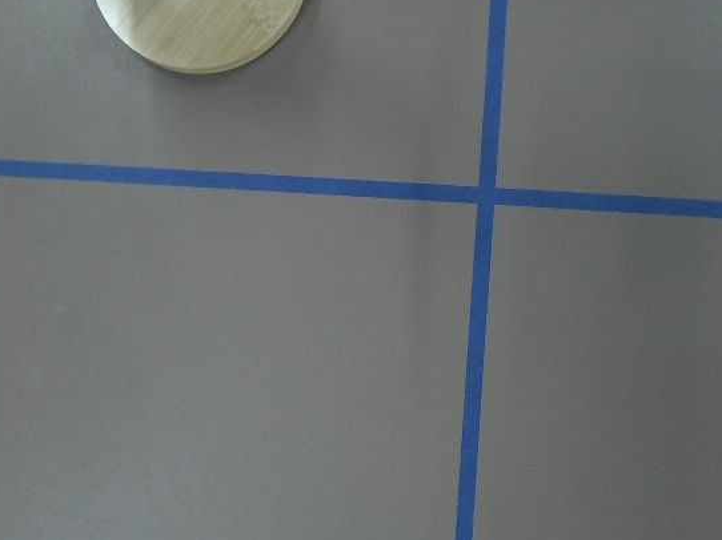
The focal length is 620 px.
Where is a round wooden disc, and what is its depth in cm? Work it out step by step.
Position in the image: (203, 24)
Edge pixels: (112, 29), (288, 29)
Apparent span = 288 − 112 = 176 px
Real span ≈ 10.2 cm
Distance from the camera = focal length × real span / apparent span = 620 × 10.2 / 176 = 35.9 cm
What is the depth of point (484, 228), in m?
0.362
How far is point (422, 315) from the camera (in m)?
0.363
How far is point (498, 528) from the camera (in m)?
0.361
